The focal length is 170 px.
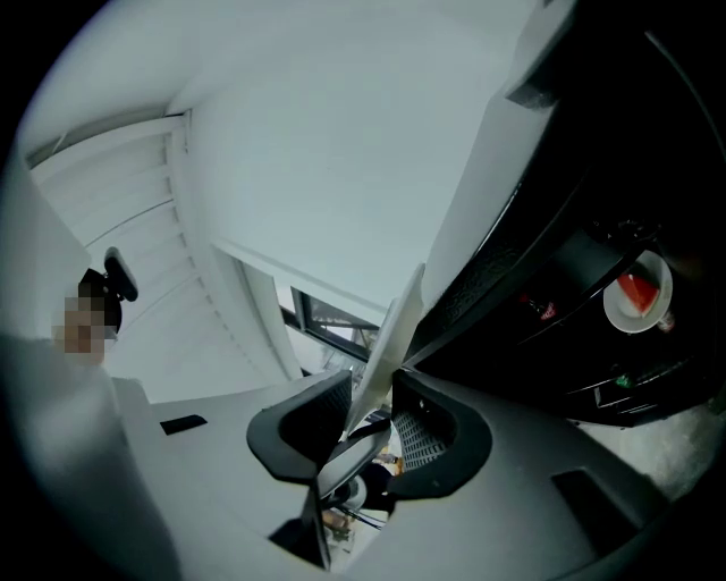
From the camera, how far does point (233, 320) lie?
1.496m

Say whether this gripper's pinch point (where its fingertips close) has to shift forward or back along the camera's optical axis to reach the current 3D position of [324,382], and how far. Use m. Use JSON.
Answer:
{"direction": "back", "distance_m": 0.027}

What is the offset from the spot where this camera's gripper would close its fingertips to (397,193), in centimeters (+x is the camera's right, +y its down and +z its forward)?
(7.8, -32.0, 32.8)

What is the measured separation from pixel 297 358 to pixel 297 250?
5.901 feet

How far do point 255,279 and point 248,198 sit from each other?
840 mm

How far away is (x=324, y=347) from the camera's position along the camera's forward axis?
1594 millimetres

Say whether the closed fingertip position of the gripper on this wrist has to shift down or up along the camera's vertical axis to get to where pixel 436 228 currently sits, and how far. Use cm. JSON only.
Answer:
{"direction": "up", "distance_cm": 22.6}

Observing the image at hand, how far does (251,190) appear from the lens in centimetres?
59.2

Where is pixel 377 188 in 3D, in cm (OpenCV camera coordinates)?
(1.6, -28.7, 44.6)

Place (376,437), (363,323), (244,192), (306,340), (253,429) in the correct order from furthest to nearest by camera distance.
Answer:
(306,340) > (363,323) > (244,192) > (376,437) > (253,429)

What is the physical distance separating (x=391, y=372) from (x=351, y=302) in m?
0.622

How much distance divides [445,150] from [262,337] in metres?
2.357

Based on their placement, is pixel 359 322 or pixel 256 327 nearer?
pixel 359 322

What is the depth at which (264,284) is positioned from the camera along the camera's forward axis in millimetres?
1255

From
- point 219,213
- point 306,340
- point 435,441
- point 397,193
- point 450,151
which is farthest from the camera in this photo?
point 306,340

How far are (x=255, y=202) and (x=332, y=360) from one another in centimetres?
156.9

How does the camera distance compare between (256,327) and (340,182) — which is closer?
(340,182)

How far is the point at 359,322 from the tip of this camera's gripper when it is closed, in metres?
1.155

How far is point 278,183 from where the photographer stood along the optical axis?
0.537 m

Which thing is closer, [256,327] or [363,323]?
[363,323]

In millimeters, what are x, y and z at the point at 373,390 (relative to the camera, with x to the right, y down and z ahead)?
(1, 60, 94)

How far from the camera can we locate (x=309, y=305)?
133.9 cm

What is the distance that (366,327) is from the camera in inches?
48.69

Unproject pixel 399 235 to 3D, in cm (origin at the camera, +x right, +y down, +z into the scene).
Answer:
(8.5, -16.6, 50.3)

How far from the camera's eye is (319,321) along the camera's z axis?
4.655 feet

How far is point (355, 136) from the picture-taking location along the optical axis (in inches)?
14.81

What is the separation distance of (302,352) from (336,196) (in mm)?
1827
